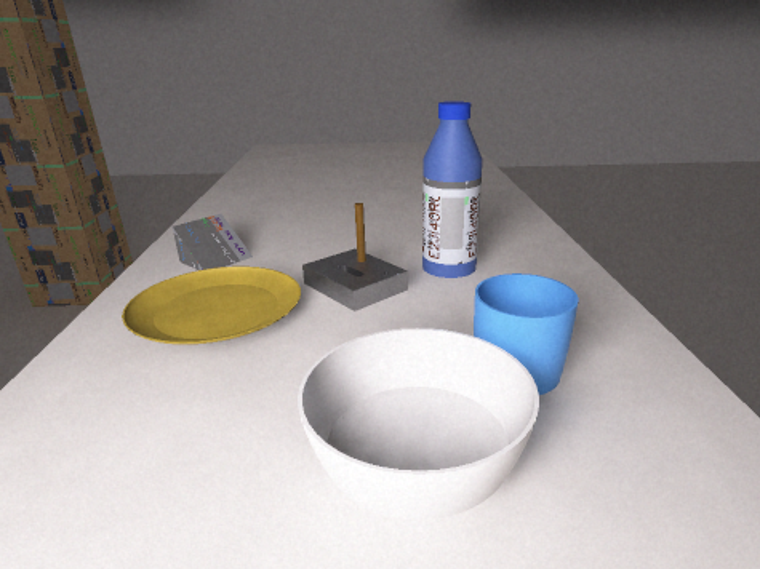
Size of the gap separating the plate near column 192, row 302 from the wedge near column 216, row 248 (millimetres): 23mm
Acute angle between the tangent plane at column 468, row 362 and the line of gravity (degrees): 14 degrees
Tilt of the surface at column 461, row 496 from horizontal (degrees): 74 degrees
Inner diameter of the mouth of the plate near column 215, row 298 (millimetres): 147mm
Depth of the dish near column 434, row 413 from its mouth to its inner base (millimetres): 40mm
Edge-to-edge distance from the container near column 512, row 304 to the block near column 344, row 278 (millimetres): 125mm
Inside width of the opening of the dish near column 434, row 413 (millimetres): 129mm
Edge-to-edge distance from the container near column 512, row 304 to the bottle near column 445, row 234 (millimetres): 137mm
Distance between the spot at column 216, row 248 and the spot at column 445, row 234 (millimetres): 253mm
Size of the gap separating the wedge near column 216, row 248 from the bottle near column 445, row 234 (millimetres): 193mm
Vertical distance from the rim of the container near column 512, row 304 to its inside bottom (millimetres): 60mm
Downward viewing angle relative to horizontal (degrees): 25 degrees
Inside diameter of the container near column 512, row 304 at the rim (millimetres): 65mm
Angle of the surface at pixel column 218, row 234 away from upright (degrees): 51 degrees
